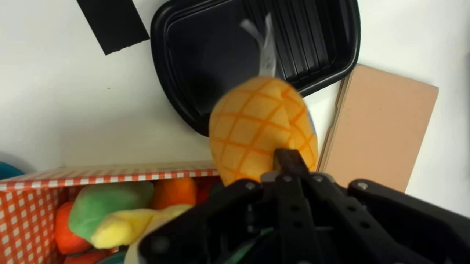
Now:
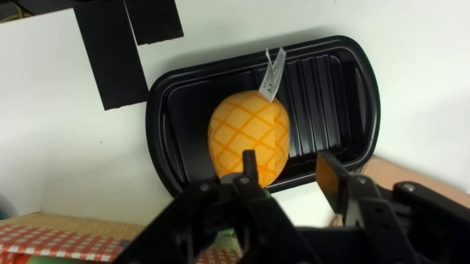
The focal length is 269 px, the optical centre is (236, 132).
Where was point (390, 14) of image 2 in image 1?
out of view
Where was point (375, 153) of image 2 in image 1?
[358, 62]
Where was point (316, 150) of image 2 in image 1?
[308, 67]
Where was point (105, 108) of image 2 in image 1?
[106, 53]
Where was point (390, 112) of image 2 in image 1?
[366, 23]
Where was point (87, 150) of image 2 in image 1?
[96, 98]
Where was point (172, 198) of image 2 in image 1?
[187, 133]
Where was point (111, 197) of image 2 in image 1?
[130, 141]
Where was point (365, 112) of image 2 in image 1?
[348, 22]
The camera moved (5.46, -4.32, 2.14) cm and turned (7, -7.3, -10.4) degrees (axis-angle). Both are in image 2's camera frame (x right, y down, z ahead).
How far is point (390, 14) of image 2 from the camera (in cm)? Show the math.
Match in image 1: out of view, so can't triangulate
Depth ≈ 32.0 cm
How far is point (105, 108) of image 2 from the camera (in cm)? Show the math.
Match in image 1: (106, 53)
Lens distortion: small
Corrected for the turn = (106, 53) rotated by (-7, 7.3, 10.4) degrees = (161, 73)
Shift in x = 161 - 105 = 56 px
Pixels from centre = 161 - 236 = -75 px
Depth = (focal length · move right - pixels from centre · move ahead) / shift = (269 · 5.46 - (-75) · 2.14) / 56 = (1468.74 - (-160.5)) / 56 = 1629.24 / 56 = 29.1 cm
